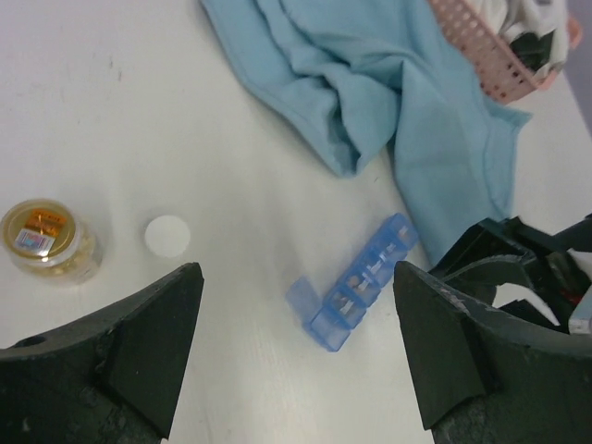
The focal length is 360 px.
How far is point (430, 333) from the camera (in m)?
0.106
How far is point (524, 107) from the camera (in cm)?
59.8
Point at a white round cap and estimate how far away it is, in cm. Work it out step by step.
Pixel: (167, 235)
Edge pixels: (167, 215), (167, 257)
Apparent size = 257 − 215 = 42 px
True size ≈ 3.8 cm
Distance from the camera = focal length × true size / apparent size = 360 × 3.8 / 42 = 32.6 cm
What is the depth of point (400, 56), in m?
0.401
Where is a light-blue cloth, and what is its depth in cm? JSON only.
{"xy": [364, 74], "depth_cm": 42.0}
